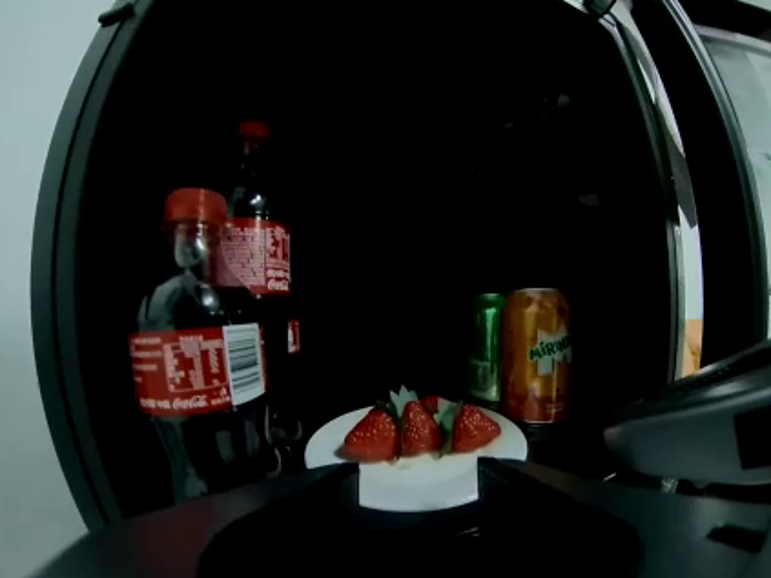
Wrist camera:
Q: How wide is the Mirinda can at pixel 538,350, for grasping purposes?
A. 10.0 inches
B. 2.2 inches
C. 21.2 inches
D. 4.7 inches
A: B
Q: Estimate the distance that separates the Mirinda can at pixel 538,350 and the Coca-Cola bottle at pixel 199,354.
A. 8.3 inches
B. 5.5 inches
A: A
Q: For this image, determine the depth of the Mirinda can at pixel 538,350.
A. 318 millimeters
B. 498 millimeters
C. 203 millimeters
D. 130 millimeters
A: C
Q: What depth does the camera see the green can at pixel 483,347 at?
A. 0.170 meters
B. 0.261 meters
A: B
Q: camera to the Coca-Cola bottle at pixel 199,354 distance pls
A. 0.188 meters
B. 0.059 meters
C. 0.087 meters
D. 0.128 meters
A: C
